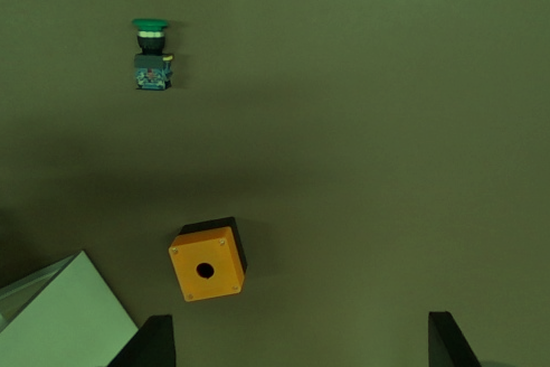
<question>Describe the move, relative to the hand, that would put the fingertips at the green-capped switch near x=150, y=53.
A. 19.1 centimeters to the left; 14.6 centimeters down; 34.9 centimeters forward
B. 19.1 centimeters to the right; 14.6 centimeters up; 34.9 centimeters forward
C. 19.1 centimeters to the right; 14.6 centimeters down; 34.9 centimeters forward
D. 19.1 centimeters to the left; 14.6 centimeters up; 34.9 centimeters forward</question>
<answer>D</answer>
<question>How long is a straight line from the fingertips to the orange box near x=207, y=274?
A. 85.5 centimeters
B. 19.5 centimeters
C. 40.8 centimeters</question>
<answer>C</answer>
